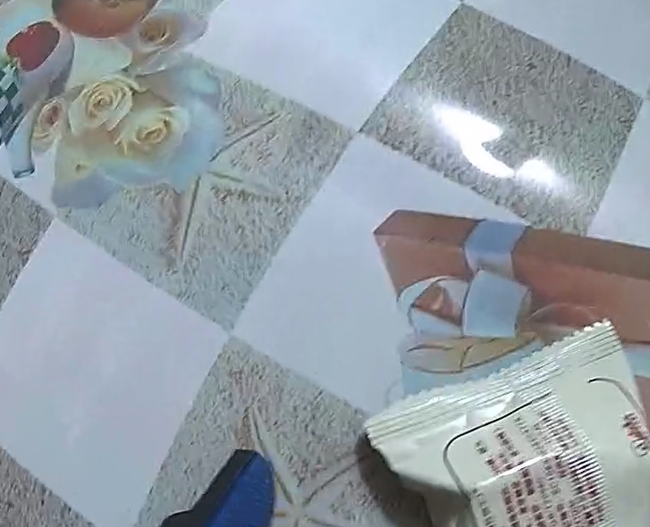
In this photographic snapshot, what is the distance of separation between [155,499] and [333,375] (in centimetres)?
5.5

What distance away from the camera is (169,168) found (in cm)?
14.7

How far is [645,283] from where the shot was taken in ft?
0.415

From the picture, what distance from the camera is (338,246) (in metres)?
0.136

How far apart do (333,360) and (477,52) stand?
10.0cm

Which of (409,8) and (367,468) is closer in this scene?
(367,468)

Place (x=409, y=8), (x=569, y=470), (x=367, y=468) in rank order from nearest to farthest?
(x=569, y=470) → (x=367, y=468) → (x=409, y=8)

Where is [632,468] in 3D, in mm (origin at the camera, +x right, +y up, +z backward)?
(63, -44, -97)

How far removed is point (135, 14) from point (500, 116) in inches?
4.97

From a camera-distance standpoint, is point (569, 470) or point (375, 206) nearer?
point (569, 470)

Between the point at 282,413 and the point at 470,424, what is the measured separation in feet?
0.144

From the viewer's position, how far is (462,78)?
150 millimetres

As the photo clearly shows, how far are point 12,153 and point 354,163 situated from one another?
0.368 feet

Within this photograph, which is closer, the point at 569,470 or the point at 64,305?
the point at 569,470

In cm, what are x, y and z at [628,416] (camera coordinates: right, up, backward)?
(6.5, -3.4, -10.4)

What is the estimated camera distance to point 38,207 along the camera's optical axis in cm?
14.8

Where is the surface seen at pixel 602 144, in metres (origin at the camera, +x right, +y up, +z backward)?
(0.078, 0.036, -0.141)

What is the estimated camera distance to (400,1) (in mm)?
161

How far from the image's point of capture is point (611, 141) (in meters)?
0.141

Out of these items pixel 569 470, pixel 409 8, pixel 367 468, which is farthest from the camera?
pixel 409 8

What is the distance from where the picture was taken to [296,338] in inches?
5.13

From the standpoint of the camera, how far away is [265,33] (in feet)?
0.524

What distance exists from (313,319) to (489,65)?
0.090 metres
